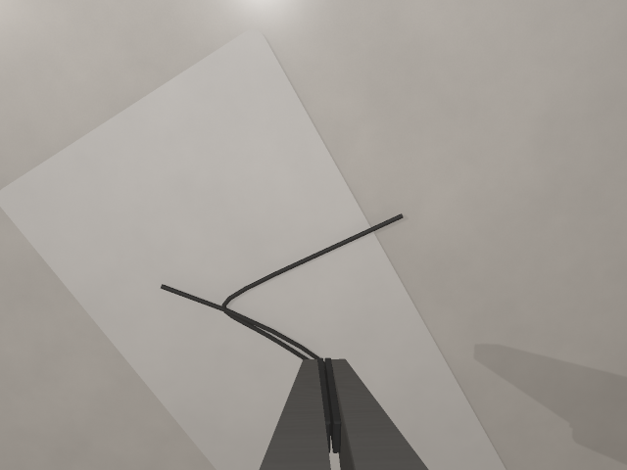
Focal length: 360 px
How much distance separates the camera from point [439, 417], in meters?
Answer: 0.30 m.
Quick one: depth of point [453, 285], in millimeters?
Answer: 272 mm.
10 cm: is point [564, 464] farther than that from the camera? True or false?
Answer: True.
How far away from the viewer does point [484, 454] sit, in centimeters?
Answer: 31 cm.
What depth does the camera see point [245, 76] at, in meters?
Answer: 0.23 m.
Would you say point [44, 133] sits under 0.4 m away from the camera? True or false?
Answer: True.
